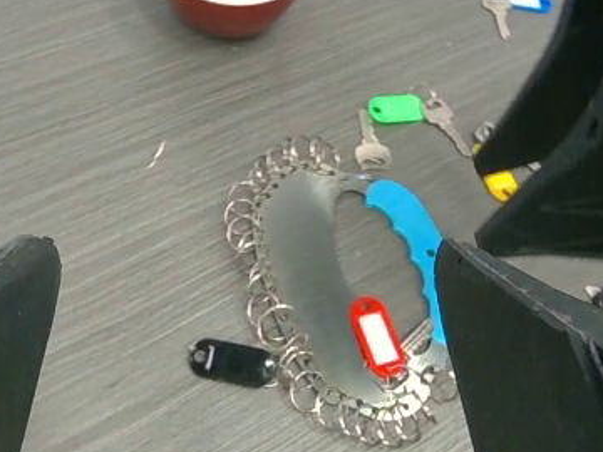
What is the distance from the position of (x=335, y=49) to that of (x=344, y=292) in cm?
20.0

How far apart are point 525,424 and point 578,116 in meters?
0.255

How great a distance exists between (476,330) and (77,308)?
0.295 meters

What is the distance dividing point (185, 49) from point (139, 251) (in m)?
0.168

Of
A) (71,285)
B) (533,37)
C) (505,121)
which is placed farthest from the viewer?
(533,37)

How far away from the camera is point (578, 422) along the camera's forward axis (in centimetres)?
9.0

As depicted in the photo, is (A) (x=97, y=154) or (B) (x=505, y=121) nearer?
(B) (x=505, y=121)

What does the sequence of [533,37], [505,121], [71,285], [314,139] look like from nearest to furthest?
[505,121] → [71,285] → [314,139] → [533,37]

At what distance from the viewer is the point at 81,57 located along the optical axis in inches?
17.97

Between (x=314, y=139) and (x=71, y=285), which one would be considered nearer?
(x=71, y=285)

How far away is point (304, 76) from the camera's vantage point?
1.587 ft

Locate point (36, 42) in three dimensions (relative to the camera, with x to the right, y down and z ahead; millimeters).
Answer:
(-192, -133, 456)

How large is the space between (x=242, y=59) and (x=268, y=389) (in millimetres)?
242

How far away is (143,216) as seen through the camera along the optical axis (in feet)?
1.336

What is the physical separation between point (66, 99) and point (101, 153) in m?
0.051

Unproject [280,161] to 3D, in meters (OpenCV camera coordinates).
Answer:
(-0.015, -0.044, 0.445)

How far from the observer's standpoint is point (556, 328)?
0.313 feet

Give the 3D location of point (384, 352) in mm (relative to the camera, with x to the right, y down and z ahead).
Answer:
(47, 72, 389)

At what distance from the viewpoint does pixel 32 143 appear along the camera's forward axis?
0.417 metres

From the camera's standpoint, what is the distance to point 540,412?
0.101 metres

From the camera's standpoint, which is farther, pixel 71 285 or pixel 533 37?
pixel 533 37

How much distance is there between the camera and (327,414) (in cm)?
37.3

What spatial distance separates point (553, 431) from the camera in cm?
9.7
